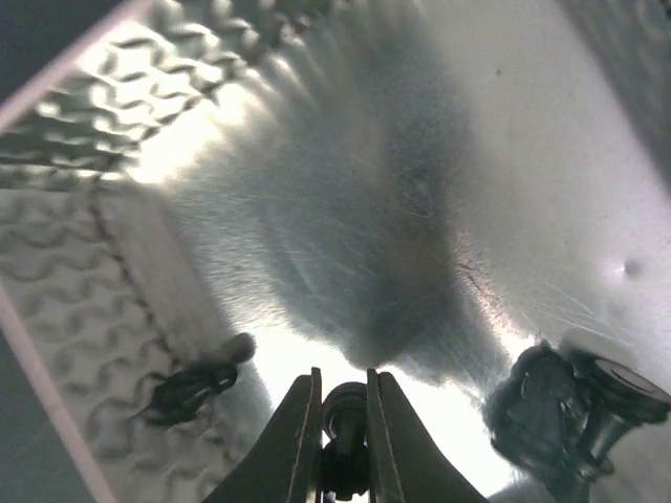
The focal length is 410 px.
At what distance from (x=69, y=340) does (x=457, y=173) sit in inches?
4.46

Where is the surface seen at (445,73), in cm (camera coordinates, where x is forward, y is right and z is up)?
(11.4, 3.2, 5.0)

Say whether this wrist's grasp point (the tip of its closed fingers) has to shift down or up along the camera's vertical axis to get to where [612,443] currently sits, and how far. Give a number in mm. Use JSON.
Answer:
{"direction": "down", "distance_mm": 19}

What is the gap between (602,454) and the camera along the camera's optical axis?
111 mm

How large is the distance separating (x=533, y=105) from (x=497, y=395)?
83mm

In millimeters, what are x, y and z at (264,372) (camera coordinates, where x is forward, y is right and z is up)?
(133, -22, -39)

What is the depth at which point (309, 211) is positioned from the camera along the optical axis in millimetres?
125

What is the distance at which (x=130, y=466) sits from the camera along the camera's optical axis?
102mm

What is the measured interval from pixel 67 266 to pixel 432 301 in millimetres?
105

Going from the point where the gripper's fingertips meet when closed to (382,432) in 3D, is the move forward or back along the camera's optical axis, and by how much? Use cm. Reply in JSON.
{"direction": "back", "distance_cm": 3.0}

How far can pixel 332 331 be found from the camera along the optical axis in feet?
0.42

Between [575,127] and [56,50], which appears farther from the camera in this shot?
[56,50]

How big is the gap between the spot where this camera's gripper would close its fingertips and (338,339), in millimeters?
33

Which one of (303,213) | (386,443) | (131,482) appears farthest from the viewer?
(303,213)

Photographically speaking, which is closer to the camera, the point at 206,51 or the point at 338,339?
the point at 206,51

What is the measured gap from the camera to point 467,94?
11.4 cm

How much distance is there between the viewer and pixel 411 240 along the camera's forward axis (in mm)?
120

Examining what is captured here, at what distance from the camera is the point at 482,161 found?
0.376ft

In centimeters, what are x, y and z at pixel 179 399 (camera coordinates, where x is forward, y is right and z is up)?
(12.3, -4.6, -4.4)

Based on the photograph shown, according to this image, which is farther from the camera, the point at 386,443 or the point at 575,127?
the point at 575,127

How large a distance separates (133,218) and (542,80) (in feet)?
0.43

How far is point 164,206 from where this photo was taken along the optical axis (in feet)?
0.44

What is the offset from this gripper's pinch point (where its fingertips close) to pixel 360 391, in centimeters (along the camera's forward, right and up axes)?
(0.3, 0.4, 0.0)

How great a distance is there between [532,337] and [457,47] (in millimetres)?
85

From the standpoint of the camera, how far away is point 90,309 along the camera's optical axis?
11.6cm

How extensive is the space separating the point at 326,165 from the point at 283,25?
0.133ft

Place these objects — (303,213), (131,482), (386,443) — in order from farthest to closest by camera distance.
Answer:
1. (303,213)
2. (131,482)
3. (386,443)
